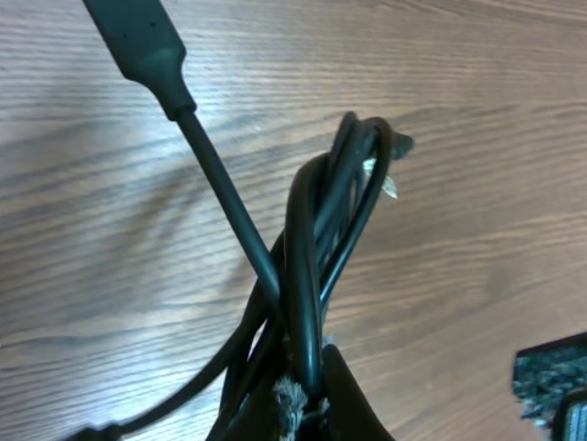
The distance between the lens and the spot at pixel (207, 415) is 29.2 centimetres.
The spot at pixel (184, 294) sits 27.6 centimetres from the camera.
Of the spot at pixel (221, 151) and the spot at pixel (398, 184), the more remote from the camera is the spot at pixel (398, 184).
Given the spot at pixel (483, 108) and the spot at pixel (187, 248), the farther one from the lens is the spot at pixel (483, 108).
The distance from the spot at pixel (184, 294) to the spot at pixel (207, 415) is 9.3 centimetres.
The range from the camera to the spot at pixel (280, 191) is 29.6 centimetres.
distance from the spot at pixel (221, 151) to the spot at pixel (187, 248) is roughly 7.0 centimetres
